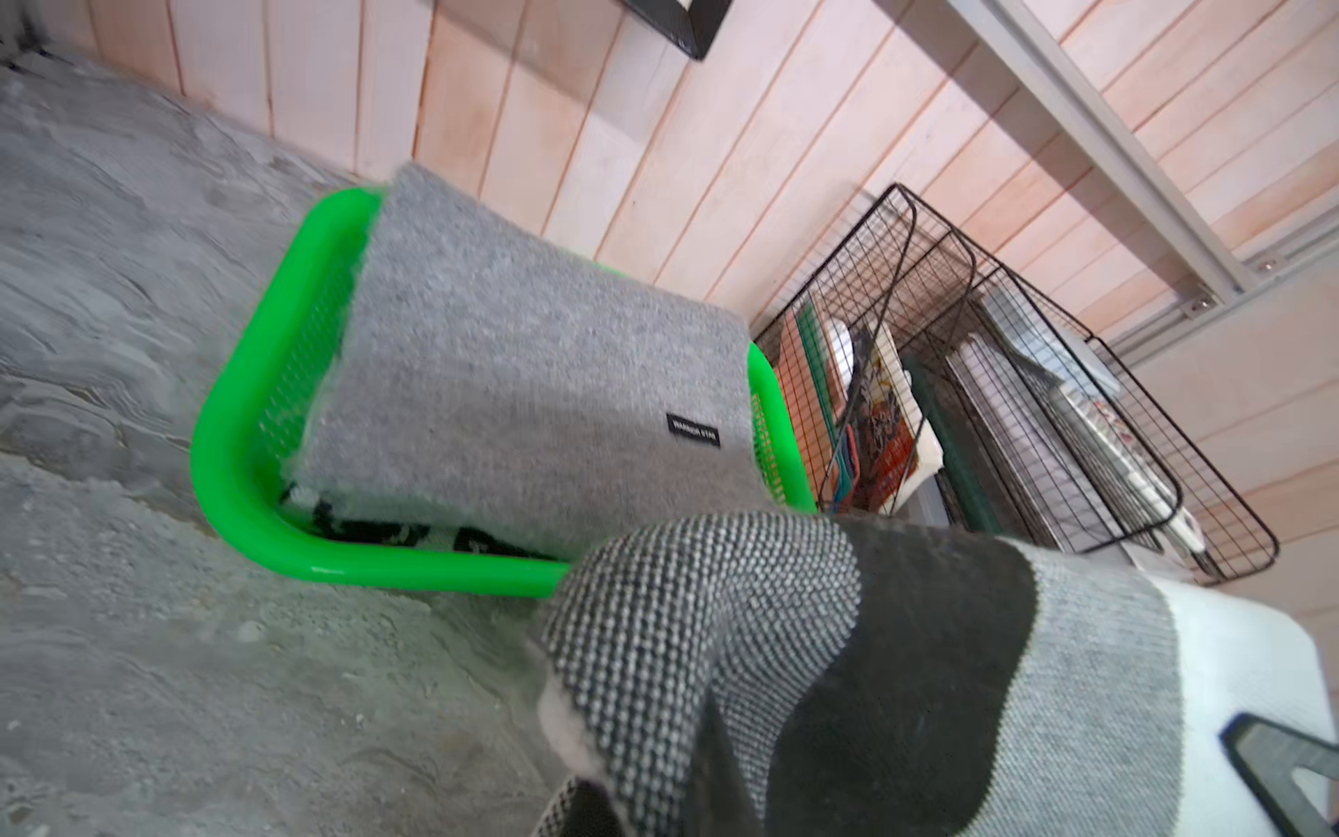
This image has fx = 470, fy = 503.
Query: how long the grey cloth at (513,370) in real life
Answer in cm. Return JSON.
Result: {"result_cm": 26}
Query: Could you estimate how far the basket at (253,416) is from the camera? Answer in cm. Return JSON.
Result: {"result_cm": 21}
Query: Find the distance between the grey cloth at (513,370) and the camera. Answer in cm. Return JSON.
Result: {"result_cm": 28}
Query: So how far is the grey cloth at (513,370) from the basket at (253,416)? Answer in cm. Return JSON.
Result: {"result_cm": 12}
